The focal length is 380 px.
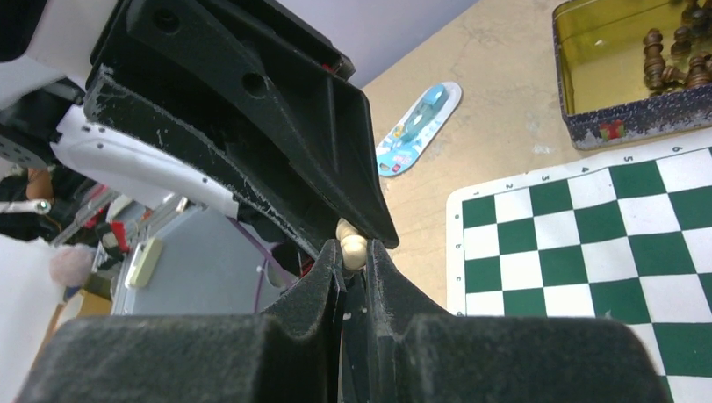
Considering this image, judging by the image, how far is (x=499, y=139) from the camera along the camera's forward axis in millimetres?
454

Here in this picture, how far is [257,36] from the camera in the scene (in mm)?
146

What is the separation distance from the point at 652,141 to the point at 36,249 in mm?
3241

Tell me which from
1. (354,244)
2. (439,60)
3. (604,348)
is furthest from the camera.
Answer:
(439,60)

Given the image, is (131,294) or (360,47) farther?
(131,294)

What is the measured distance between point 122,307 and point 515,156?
78.3 centimetres

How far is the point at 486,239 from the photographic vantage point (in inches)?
15.76

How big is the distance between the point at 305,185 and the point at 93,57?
0.091 meters

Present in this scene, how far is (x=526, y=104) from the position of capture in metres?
0.458

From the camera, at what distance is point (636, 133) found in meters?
0.354

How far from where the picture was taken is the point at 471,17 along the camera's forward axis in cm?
60.3

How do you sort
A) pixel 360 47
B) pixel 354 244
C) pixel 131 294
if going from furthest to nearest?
pixel 131 294
pixel 360 47
pixel 354 244

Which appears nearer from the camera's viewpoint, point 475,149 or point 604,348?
point 604,348

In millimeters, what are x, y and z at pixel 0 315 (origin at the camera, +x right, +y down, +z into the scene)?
(-2066, 663, 2196)

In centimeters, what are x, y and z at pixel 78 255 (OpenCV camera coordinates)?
(-173.8, 33.5, 236.9)

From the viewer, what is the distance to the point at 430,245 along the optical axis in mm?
438

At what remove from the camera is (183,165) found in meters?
0.435

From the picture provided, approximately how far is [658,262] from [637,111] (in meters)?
0.131

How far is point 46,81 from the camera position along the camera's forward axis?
309mm

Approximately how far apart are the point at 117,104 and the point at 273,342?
5.38 inches

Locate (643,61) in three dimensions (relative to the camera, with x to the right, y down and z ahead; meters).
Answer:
(0.303, -0.148, 0.396)

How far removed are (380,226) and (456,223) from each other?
0.973 ft

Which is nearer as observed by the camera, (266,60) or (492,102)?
(266,60)
